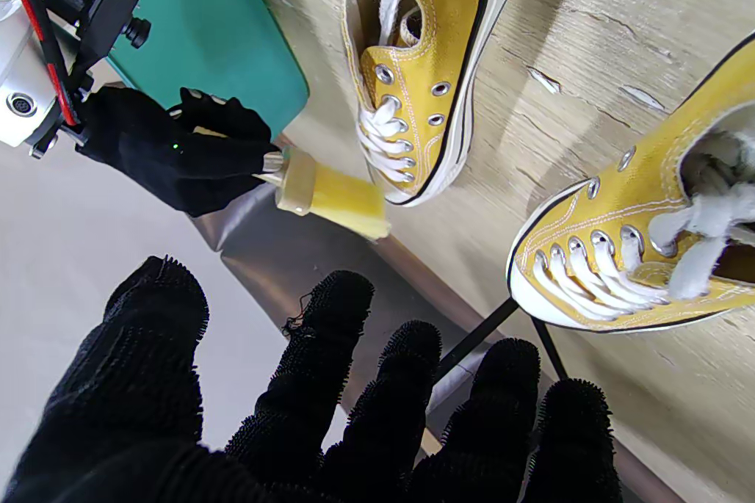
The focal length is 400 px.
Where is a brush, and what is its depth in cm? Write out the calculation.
Location: (329, 192)
Opposite edges: (283, 175), (390, 226)
Apparent size = √((390 - 283)² + (226 - 175)²) = 119 px
Real size ≈ 8.5 cm
Depth = focal length · real size / apparent size = 400 · 8.5 / 119 = 28.6 cm
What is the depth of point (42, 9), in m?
0.195
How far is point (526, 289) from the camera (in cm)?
24.4
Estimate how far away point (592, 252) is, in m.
0.166
